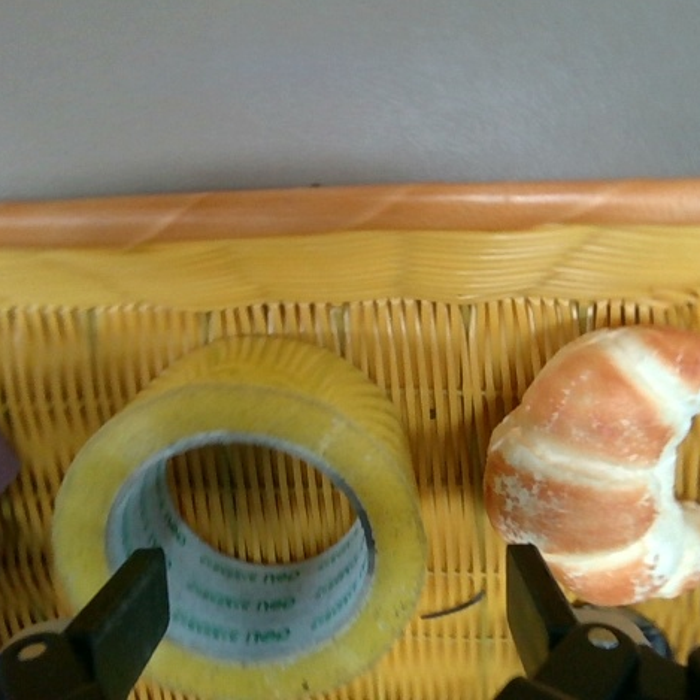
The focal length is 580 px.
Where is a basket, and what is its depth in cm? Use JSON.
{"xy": [448, 288], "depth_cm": 17.8}
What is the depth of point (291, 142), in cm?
18.8
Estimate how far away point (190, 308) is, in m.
0.192
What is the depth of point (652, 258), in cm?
15.0
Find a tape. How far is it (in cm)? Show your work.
Position in the image: (291, 629)
Edges: (126, 408), (390, 646)
Span in pixels = sqrt((390 - 126)**2 + (646 - 408)**2) = 355 px
Physical span ~ 10.8 cm
Distance = focal length * physical span / span in pixels = 580 * 10.8 / 355 = 17.6 cm
